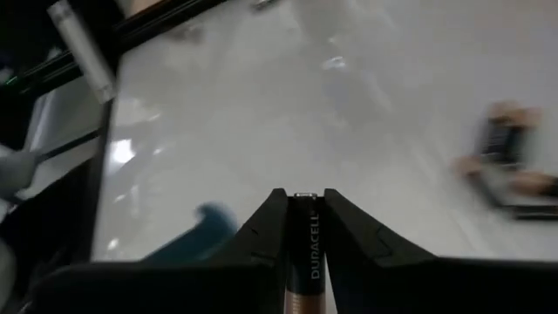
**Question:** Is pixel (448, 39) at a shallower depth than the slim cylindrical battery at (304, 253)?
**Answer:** no

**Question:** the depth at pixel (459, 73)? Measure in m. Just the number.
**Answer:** 0.259

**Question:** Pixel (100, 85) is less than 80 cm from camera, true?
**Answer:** yes

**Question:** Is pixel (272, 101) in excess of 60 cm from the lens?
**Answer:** no

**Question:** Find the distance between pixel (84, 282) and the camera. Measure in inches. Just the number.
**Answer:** 1.4

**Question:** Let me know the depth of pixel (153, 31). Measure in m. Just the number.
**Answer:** 0.492

